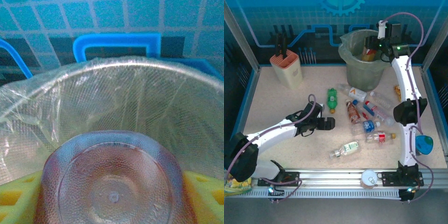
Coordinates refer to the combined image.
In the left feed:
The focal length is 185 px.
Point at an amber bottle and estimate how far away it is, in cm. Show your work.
Position in the image: (112, 187)
Endpoints: (42, 177), (182, 177)
Size in the image = 182 - 42 = 140 px
Physical size: about 6.2 cm
Distance from the camera = focal length * physical size / size in the image = 185 * 6.2 / 140 = 8.2 cm
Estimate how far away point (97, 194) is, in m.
0.075
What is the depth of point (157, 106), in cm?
22.8
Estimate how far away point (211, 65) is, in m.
0.217
